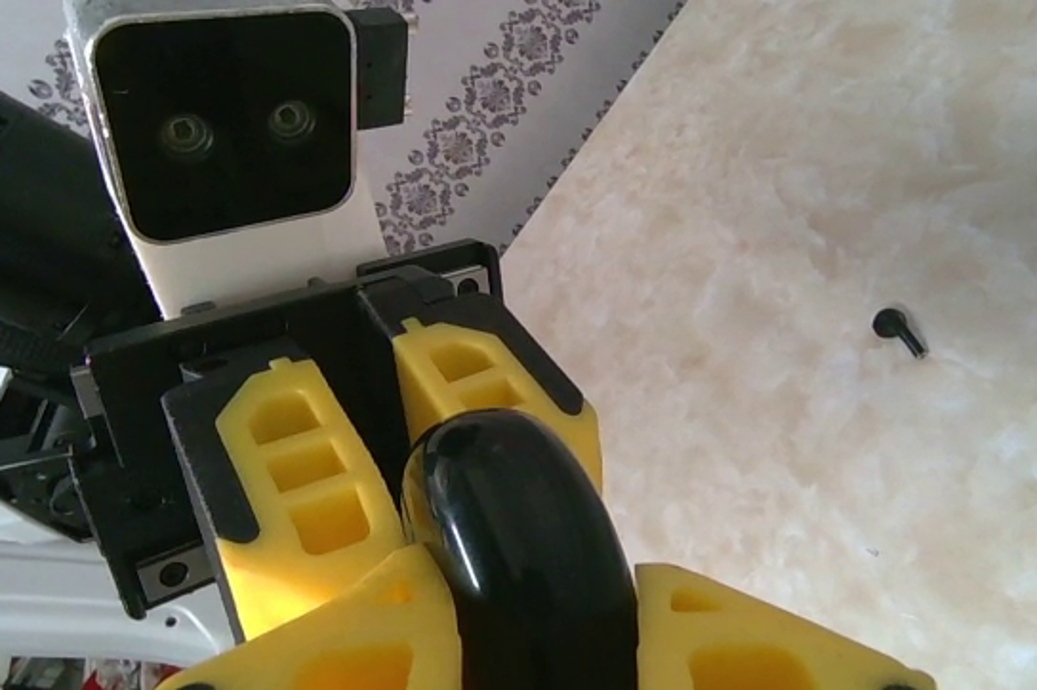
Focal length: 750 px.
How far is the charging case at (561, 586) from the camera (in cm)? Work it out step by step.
Physical size ≈ 1.9 cm
Edges: (458, 612), (628, 570)
Apparent size = √((628 - 458)² + (612 - 570)²) = 175 px
Depth = focal length × physical size / apparent size = 750 × 1.9 / 175 = 8.1 cm
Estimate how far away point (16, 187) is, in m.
0.192
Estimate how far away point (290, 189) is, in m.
0.145
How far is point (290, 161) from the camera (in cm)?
14.1
